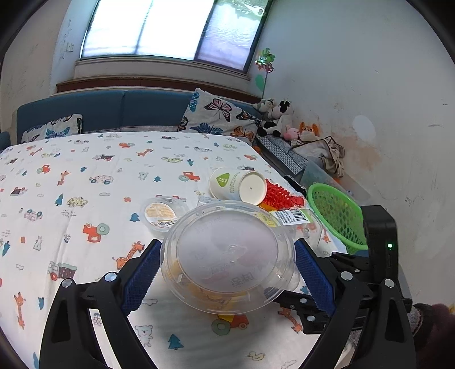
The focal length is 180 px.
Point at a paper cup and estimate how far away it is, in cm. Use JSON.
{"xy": [228, 183], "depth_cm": 26.2}
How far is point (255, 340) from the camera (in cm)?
14.9
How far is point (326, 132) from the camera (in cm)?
109.2
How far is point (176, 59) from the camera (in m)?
1.417
